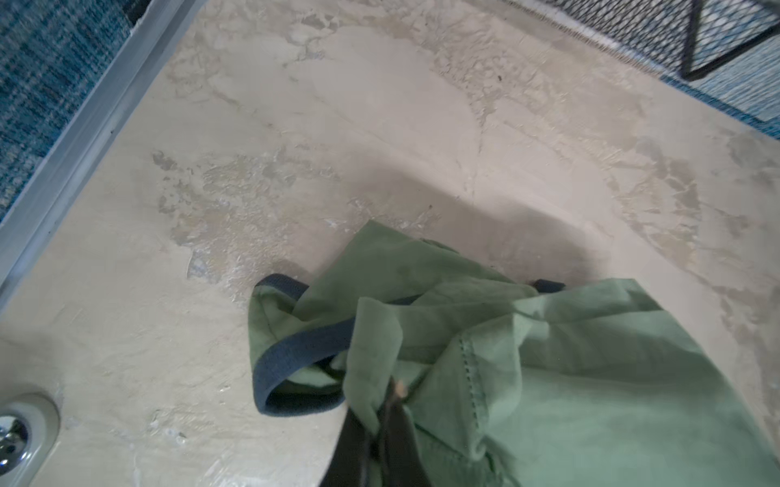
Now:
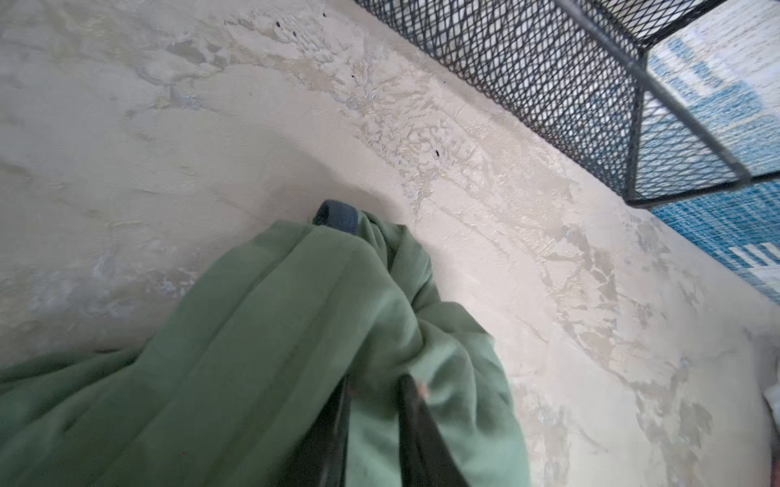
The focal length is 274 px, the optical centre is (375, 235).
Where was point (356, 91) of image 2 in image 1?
[429, 35]
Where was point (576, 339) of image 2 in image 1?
[645, 238]
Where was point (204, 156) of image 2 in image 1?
[328, 89]
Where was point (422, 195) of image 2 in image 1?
[487, 112]
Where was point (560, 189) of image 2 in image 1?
[628, 104]
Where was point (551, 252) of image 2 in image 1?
[617, 160]
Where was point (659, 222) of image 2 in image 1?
[761, 135]
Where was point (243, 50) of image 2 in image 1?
[347, 15]
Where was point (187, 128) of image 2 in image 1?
[317, 71]
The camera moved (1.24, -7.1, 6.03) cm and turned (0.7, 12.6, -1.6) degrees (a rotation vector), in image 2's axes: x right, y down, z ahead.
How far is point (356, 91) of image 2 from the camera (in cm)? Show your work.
Same point in image 1: (429, 35)
Lens distortion: small, but non-square pixels can throw off triangulation
Depth by eye ~ 20.1 cm
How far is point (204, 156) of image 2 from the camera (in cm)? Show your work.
Same point in image 1: (328, 89)
Lens distortion: small, but non-square pixels can throw off triangulation
Depth by eye ~ 15.5 cm
